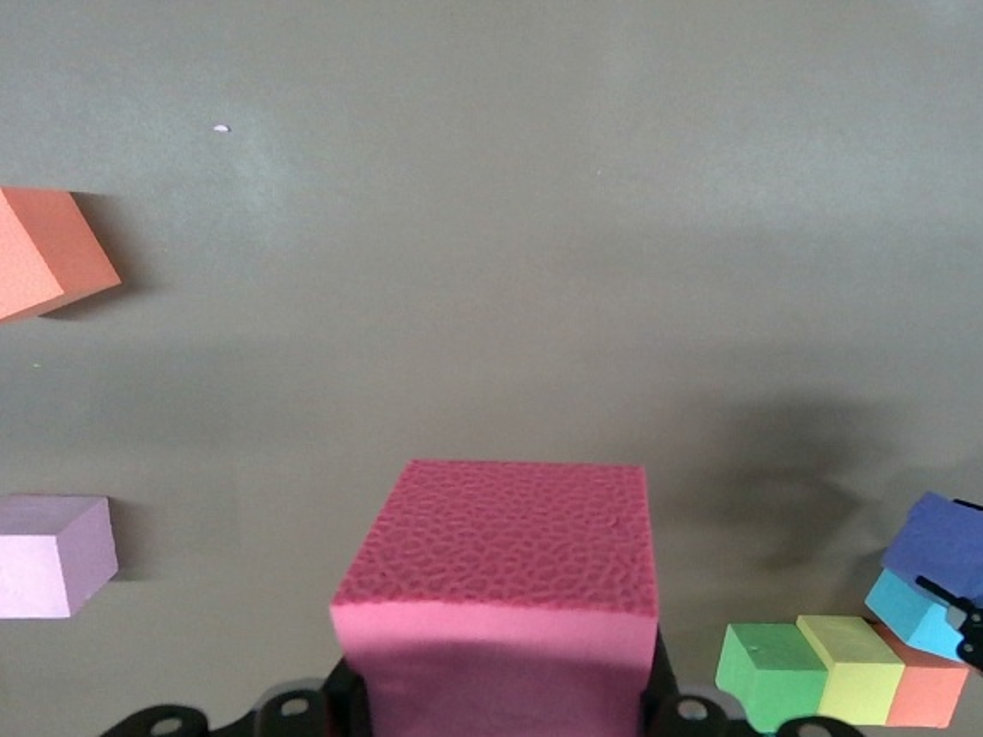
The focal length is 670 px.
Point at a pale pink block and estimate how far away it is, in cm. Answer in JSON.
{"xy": [52, 556], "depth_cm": 41.0}
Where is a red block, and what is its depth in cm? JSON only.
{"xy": [500, 585], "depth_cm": 12.2}
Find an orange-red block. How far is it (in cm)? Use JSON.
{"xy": [43, 256], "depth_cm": 35.8}
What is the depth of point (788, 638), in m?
0.549
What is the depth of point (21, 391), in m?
0.435
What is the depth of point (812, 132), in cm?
44.6
